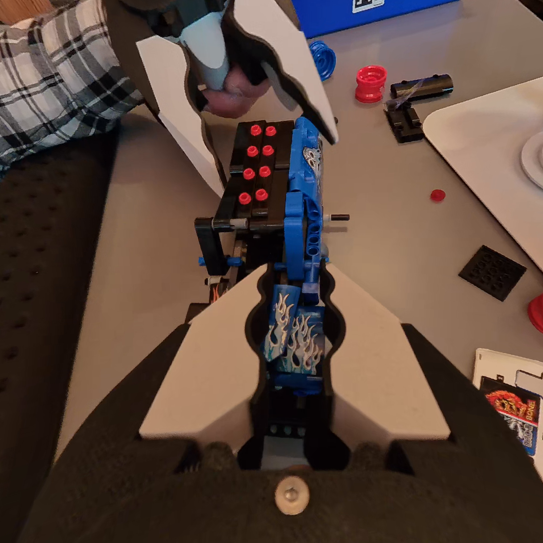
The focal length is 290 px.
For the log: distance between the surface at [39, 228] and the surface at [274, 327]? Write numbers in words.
Twenty-four centimetres.
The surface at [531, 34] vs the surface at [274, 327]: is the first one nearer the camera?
No.
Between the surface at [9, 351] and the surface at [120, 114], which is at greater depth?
The surface at [120, 114].
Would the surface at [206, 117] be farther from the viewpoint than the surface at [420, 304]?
Yes.
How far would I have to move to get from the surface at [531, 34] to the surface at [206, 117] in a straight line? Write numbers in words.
Thirty-eight centimetres.
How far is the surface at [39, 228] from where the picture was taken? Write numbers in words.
Twenty-seven centimetres.
